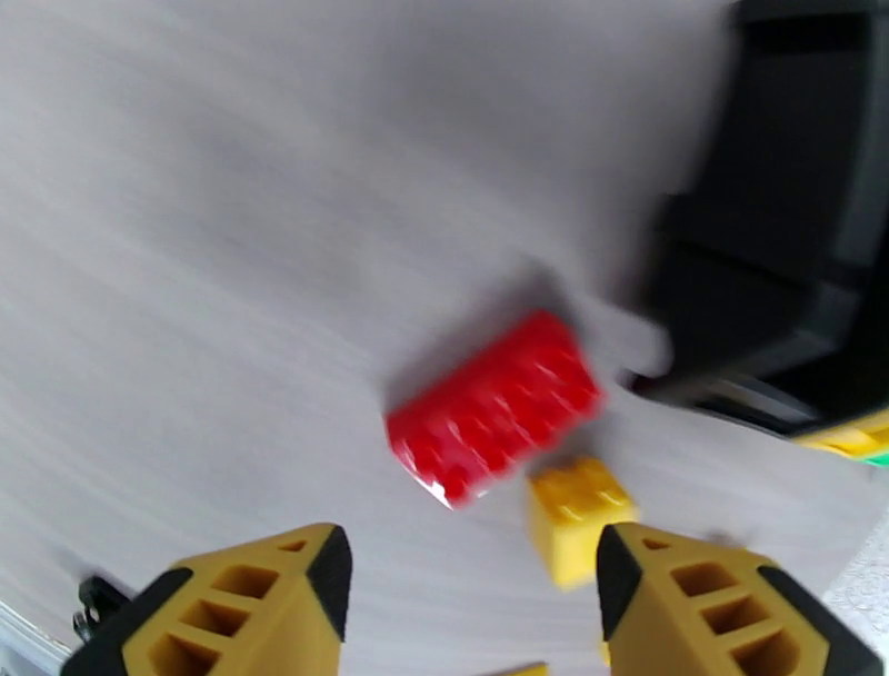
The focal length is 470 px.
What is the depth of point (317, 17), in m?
0.10
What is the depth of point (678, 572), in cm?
6.6
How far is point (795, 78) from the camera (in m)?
0.10
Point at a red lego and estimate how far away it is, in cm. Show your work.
Location: (517, 397)
Edge pixels: (410, 472), (581, 353)
Apparent size = √((581 − 410)² + (472 − 353)²) = 208 px
Actual size ≈ 6.0 cm
Distance from the camera = focal length × actual size ÷ apparent size = 470 × 6.0 ÷ 208 = 13.6 cm
